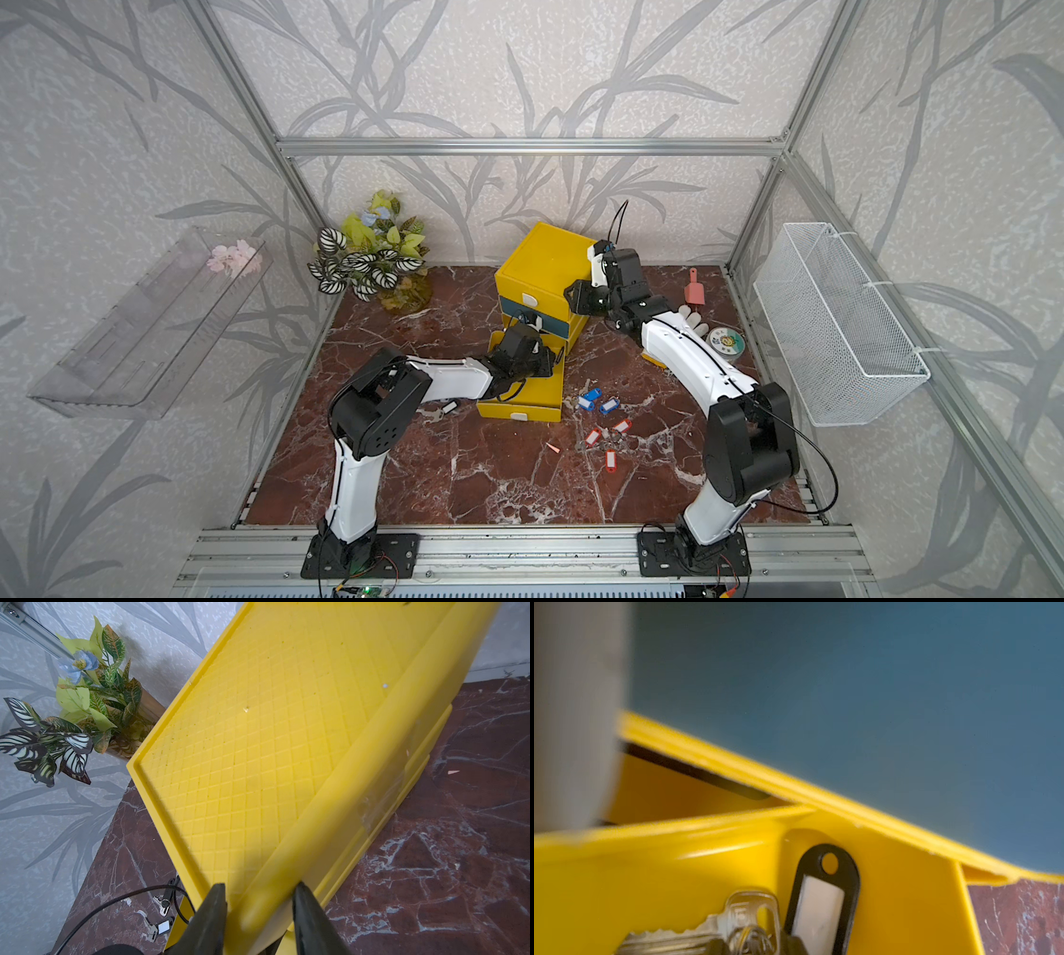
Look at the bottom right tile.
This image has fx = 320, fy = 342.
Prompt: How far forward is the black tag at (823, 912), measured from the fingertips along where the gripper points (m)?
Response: 0.014 metres

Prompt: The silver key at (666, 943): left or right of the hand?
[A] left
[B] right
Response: A

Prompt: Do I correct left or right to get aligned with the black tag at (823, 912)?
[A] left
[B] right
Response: B

